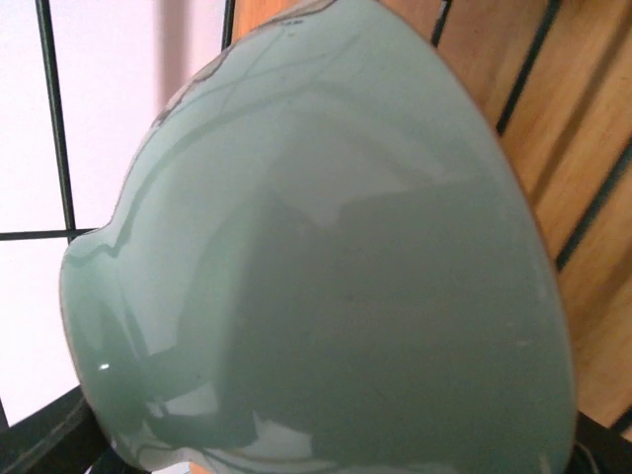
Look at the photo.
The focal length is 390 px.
* **closer to viewer the spot at pixel column 191, row 195 vs the spot at pixel column 581, row 277:** the spot at pixel column 191, row 195
* **the spot at pixel column 315, row 320 camera distance:** 64 millimeters
* **true distance the spot at pixel column 74, row 402 to the spot at pixel column 581, row 277:** 118 millimeters
* **camera-to-spot at pixel column 346, row 305 distance:** 63 millimeters
* **viewer distance to the spot at pixel column 87, row 129:** 245 millimeters
